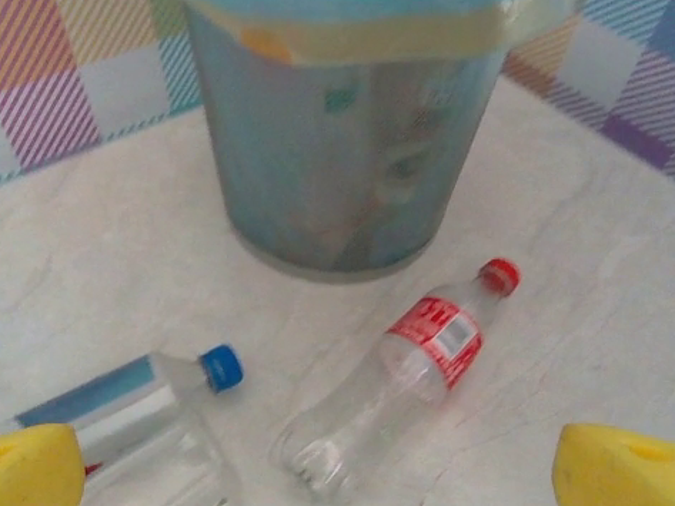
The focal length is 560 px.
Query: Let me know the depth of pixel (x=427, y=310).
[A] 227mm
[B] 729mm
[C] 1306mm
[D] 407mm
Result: D
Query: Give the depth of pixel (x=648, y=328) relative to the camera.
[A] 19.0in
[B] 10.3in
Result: A
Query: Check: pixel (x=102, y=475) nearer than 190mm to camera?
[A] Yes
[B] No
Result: B
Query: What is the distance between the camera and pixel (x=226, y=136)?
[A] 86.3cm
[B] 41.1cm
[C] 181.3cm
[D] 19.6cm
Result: B
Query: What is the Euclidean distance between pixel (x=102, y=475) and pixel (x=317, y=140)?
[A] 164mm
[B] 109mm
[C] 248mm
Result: C
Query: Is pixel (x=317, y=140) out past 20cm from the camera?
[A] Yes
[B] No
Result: A
